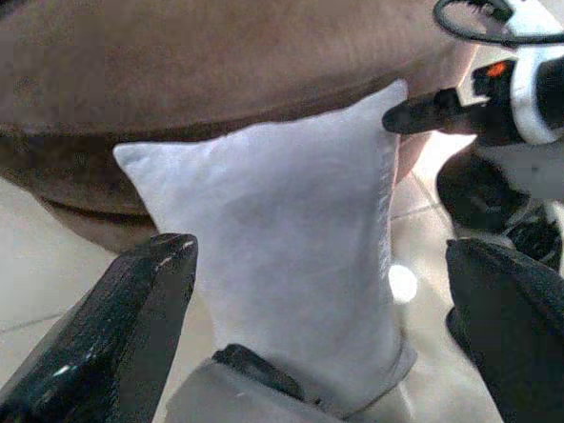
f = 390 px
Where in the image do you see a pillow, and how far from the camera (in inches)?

(277, 242), 13.3 inches

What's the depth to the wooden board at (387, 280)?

Not in the image

